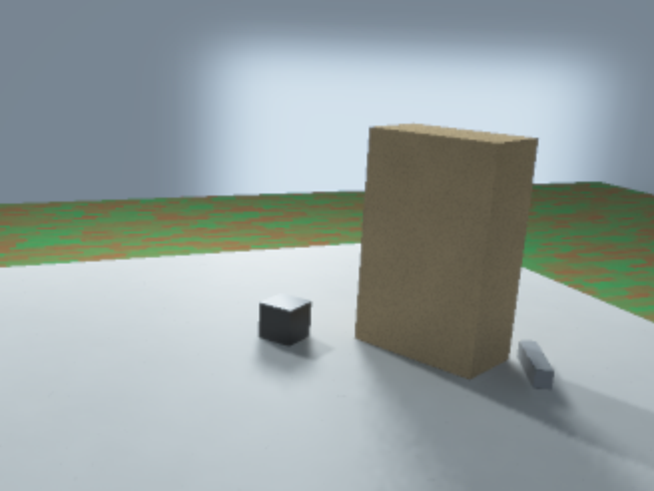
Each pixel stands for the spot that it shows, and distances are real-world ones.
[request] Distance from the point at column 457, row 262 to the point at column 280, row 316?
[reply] 21.4 cm.
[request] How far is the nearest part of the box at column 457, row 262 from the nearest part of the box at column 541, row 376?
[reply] 1.0 cm.
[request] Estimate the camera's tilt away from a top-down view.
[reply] 75 deg.
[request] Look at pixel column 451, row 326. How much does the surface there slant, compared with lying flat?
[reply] 90 deg.
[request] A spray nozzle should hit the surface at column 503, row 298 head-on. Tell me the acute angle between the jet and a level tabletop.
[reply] 0 deg.
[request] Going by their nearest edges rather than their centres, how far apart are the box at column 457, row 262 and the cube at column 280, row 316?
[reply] 5.4 cm.
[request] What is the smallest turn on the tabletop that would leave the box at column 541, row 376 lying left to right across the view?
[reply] 88 deg.
